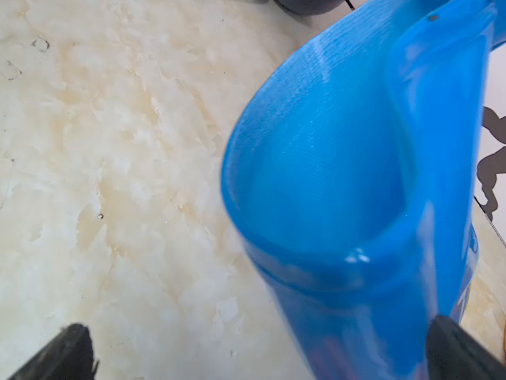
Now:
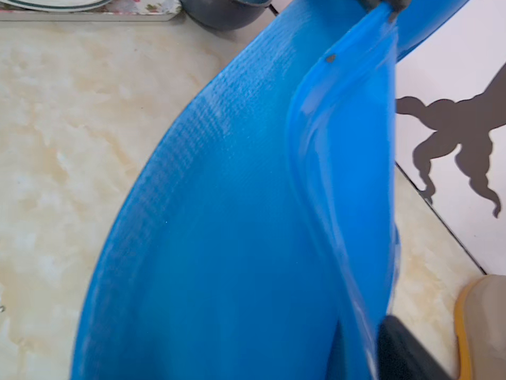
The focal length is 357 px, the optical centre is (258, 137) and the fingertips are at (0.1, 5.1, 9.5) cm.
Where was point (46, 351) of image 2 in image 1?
[132, 259]
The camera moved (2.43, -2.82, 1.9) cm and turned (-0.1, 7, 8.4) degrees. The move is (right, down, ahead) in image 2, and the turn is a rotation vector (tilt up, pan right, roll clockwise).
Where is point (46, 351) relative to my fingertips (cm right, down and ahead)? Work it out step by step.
In image 1: (132, 259)
Lens distortion: small, but non-square pixels can throw off triangulation
Depth ≈ 21.6 cm
Right of the camera ≈ -12.8 cm
Down from the camera ≈ 12.1 cm
From the fingertips = (right, down, depth) − fingertips = (-12.8, 12.1, 21.6) − (0.1, 5.1, 9.5) = (-12.9, 7.0, 12.1) cm
Would closing now pinch that exact spot? no
